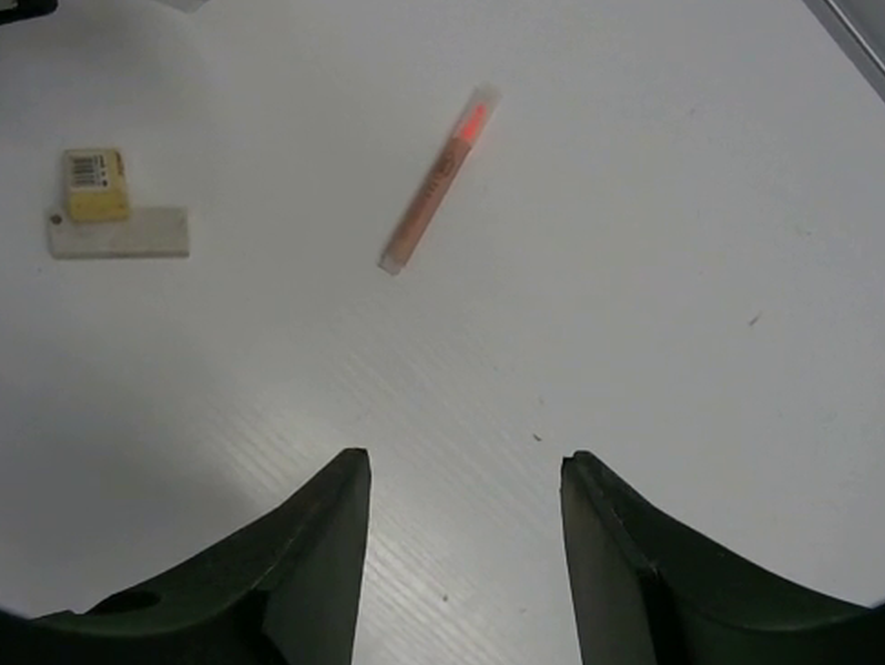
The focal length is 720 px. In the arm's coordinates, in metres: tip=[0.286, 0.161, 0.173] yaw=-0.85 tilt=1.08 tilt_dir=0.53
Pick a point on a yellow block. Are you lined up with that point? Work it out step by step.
Yellow block: pixel (93, 172)
Where the gripper would land if lowered straight down: (327, 488)
Offset right in the picture ~ -0.103 m
Offset up in the picture ~ 0.129 m
Picture right, in the arm's axes = (cos(yaw), sin(yaw)) = (cos(-0.85), sin(-0.85)) = (0.660, -0.751)
Picture up, in the arm's axes = (-sin(yaw), cos(yaw)) = (0.751, 0.660)
Move = offset right * picture right + offset up * picture up = -0.103 * (0.660, -0.751) + 0.129 * (0.751, 0.660) = (0.029, 0.162) m
Target = tip + move = (0.286, 0.161) + (0.029, 0.162) = (0.315, 0.323) m
Distance to move = sqrt(0.029**2 + 0.162**2) = 0.165 m
Lined up (within 0.02 m)? 0.165 >= 0.02, so no
